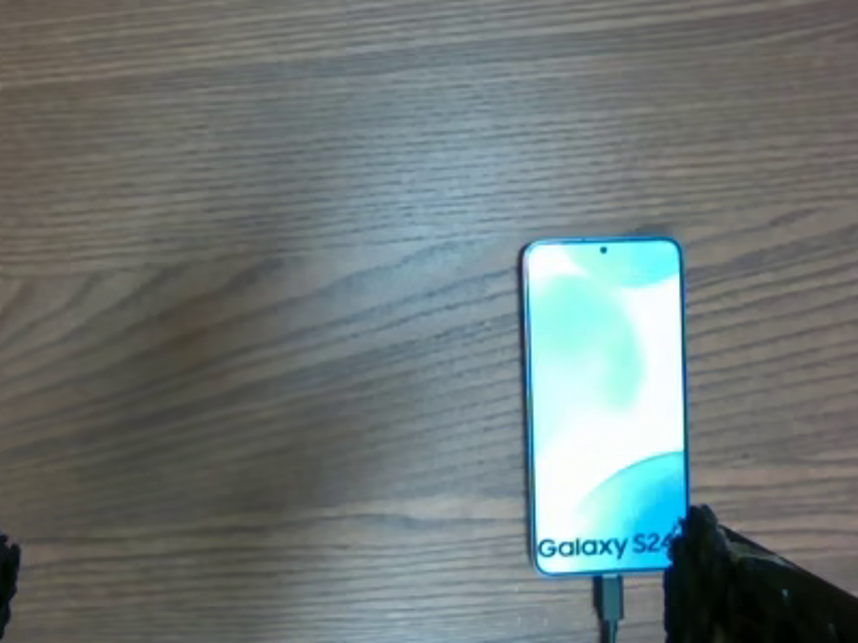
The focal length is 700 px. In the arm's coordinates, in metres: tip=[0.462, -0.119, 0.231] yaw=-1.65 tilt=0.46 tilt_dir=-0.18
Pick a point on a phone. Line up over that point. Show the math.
Phone: pixel (601, 282)
Where the gripper would land: (321, 379)
Gap right in the picture ≈ 0.129 m
Gap up in the picture ≈ 0.046 m
Picture right, in the arm's axes = (cos(yaw), sin(yaw)) = (cos(-1.65), sin(-1.65)) = (-0.079, -0.997)
Picture up, in the arm's axes = (-sin(yaw), cos(yaw)) = (0.997, -0.079)
Move = gap right × picture right + gap up × picture up = 0.129 × (-0.079, -0.997) + 0.046 × (0.997, -0.079) = (0.036, -0.132) m
Goal = tip + move = (0.462, -0.119) + (0.036, -0.132) = (0.498, -0.251) m
Distance to move = √(0.036² + (-0.132)²) = 0.137 m
Lined up to begin with (within 0.02 m)? 0.137 ≥ 0.02, so no
